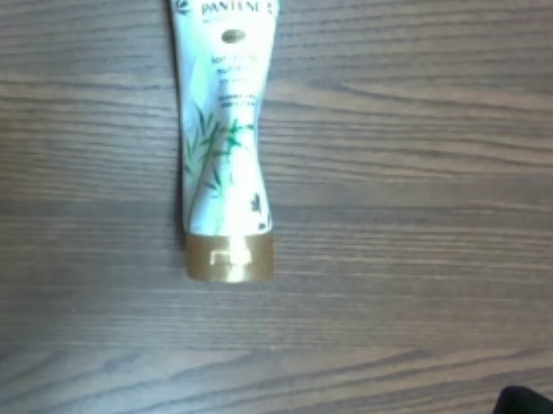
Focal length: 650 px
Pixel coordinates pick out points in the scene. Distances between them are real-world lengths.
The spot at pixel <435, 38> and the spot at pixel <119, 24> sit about 0.19 m from each other.
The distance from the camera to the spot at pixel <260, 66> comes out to 0.35 m.
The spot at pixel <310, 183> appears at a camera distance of 0.40 m.
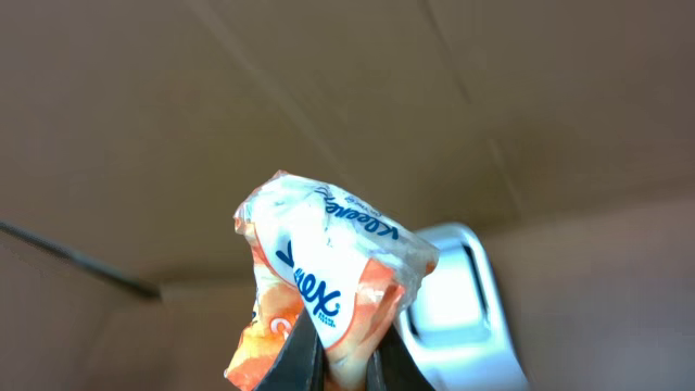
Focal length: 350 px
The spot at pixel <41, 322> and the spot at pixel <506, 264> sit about 0.93 m from each other.
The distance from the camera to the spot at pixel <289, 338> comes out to 0.07 m.
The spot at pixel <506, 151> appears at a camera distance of 0.32 m.
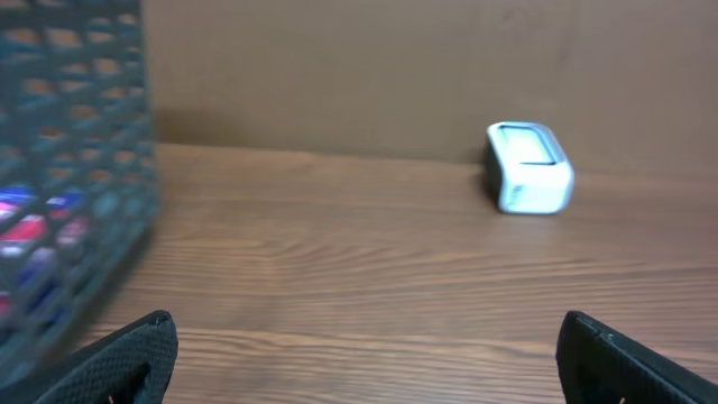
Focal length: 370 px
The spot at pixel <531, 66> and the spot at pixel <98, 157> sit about 0.57 m from each other.
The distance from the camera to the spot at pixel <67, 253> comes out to 0.23 m.
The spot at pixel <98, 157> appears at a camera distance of 0.25 m.
